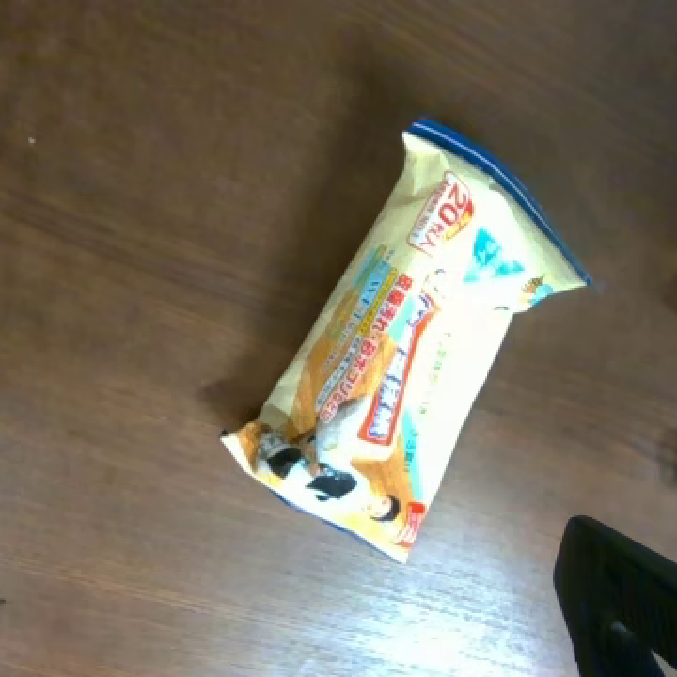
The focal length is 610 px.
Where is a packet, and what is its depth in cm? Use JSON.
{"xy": [350, 435], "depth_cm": 29.5}
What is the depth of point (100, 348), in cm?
32.5
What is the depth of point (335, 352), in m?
0.305
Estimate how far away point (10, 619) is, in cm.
34.0
